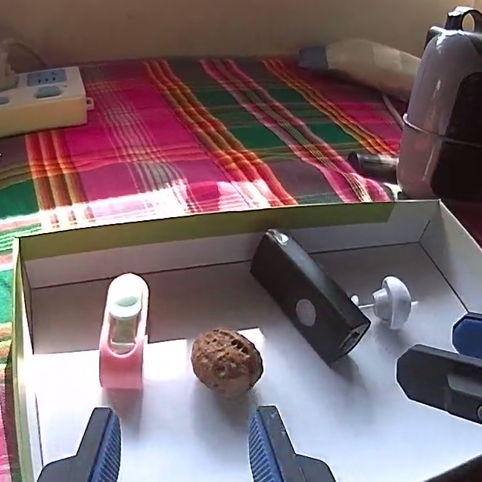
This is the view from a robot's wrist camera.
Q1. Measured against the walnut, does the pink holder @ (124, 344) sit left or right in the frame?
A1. left

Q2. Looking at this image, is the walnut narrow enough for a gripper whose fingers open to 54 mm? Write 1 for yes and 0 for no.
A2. 1

